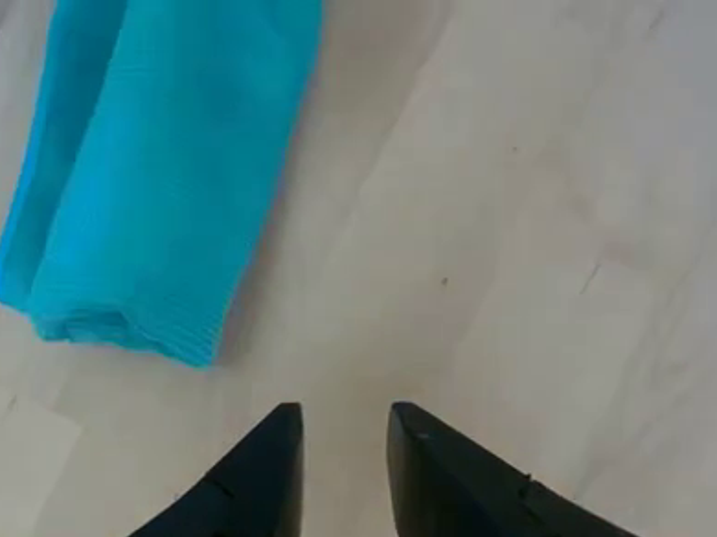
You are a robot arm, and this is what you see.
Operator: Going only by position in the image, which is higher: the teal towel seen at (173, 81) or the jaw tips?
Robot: the teal towel seen at (173, 81)
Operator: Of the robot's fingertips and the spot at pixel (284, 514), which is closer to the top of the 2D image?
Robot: the robot's fingertips
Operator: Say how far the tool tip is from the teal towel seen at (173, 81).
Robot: 12.1 centimeters
